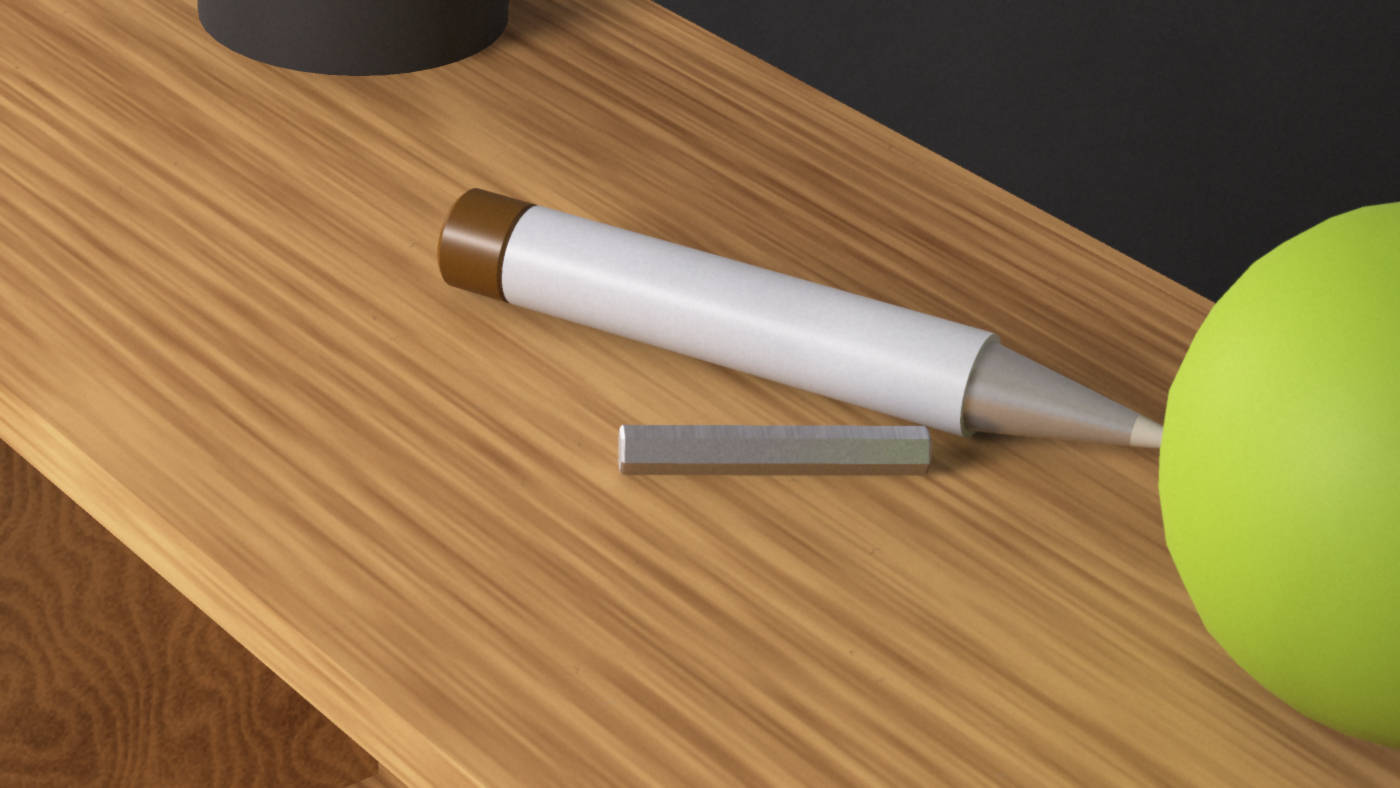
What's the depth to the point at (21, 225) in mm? 527mm
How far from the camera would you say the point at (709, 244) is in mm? 536mm
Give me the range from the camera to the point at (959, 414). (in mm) 477mm
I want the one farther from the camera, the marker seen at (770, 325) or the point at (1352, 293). The marker seen at (770, 325)
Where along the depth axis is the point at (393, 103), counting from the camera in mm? 577mm
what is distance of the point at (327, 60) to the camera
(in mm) 584mm
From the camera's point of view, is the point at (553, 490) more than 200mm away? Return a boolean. True
